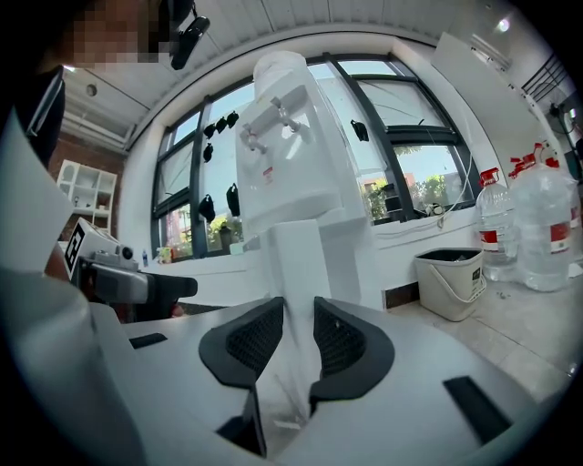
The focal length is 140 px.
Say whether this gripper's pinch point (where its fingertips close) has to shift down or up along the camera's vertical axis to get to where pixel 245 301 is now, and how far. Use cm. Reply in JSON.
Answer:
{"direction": "down", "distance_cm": 31.2}

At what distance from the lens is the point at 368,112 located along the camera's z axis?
32.67 inches

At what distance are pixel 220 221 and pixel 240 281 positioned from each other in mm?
689

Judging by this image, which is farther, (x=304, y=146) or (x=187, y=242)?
(x=187, y=242)

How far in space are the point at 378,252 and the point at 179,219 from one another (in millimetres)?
1802

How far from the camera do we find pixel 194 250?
41.72 inches

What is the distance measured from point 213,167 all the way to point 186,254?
3.074ft

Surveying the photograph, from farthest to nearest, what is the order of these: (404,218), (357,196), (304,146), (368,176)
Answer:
(368,176) → (404,218) → (304,146) → (357,196)

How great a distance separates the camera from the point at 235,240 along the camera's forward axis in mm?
1086

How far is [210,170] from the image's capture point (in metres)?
1.174

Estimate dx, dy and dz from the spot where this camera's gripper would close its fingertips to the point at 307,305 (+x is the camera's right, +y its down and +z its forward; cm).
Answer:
(1.5, 0.8, 0.1)

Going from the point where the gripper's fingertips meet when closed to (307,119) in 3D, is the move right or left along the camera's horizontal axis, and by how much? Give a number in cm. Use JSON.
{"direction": "right", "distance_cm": 2.9}

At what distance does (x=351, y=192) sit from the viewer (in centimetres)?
20.1

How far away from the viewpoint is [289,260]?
0.109 metres

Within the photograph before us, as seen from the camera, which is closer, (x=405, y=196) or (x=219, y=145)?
(x=405, y=196)

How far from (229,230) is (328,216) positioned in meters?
0.884

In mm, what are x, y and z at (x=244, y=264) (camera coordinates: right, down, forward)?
(-270, 162, 666)

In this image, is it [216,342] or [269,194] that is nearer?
[216,342]

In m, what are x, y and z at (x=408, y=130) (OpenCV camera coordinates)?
(0.883, -0.816, 0.767)

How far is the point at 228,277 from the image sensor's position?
2.246ft

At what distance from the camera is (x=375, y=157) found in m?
0.861

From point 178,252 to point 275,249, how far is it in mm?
1738

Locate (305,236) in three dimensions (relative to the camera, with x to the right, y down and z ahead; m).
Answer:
(0.006, 0.003, 0.112)

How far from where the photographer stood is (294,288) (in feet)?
0.350

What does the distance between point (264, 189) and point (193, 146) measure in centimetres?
157.4

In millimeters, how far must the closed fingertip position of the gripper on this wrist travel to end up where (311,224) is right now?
63

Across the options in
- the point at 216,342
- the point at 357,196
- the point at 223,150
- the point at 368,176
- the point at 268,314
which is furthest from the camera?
the point at 223,150
